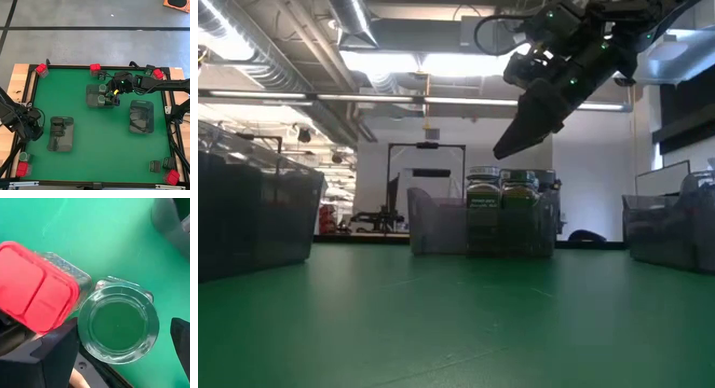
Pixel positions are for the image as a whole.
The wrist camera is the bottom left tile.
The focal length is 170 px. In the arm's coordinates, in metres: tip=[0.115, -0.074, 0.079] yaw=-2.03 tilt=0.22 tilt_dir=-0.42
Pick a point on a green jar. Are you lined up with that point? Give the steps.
Green jar: at (117, 323)
Going straight down, the gripper lands at: (121, 324)
Error right in the image ≈ -0.003 m
Error up in the image ≈ 0.003 m
Image right, in the arm's axes = (cos(yaw), sin(yaw)) = (cos(-2.03), sin(-2.03)) = (-0.443, -0.896)
Image up, in the arm's axes = (-sin(yaw), cos(yaw)) = (0.896, -0.443)
Move = error right * image right + error up * image up = -0.003 * (-0.443, -0.896) + 0.003 * (0.896, -0.443) = (0.004, 0.001) m
New position = tip + move = (0.115, -0.074) + (0.004, 0.001) = (0.119, -0.073) m
Distance to move = sqrt(0.004^2 + 0.001^2) = 0.004 m
Lined up (within 0.02 m)? 0.004 < 0.02, so yes
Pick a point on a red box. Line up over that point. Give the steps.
Red box: at (30, 293)
Going straight down, the gripper lands at: (121, 324)
Error right in the image ≈ -0.063 m
Error up in the image ≈ 0.019 m
Image right, in the arm's axes = (cos(yaw), sin(yaw)) = (cos(-2.03), sin(-2.03)) = (-0.443, -0.896)
Image up, in the arm's axes = (-sin(yaw), cos(yaw)) = (0.896, -0.443)
Move = error right * image right + error up * image up = -0.063 * (-0.443, -0.896) + 0.019 * (0.896, -0.443) = (0.045, 0.048) m
New position = tip + move = (0.115, -0.074) + (0.045, 0.048) = (0.160, -0.026) m
Distance to move = sqrt(0.045^2 + 0.048^2) = 0.066 m
Lined up before moving (within 0.02 m)? 0.066 >= 0.02, so no
